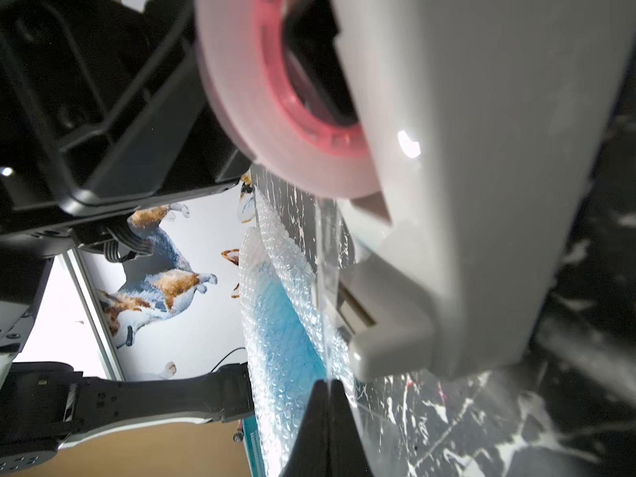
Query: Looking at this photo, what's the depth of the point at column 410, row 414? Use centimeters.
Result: The estimated depth of the point at column 410, row 414 from the camera is 12.5 cm.
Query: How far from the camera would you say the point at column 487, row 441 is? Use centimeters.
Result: The point at column 487, row 441 sits 8.3 cm from the camera.
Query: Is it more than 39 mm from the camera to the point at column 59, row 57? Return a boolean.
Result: true
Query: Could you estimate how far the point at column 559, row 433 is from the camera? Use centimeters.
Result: The estimated depth of the point at column 559, row 433 from the camera is 6.2 cm.
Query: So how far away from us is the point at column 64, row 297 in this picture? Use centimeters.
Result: The distance between the lens and the point at column 64, row 297 is 68.2 cm.
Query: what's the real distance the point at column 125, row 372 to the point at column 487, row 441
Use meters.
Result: In the real scene, the point at column 125, row 372 and the point at column 487, row 441 are separated by 0.964 m, point to point.
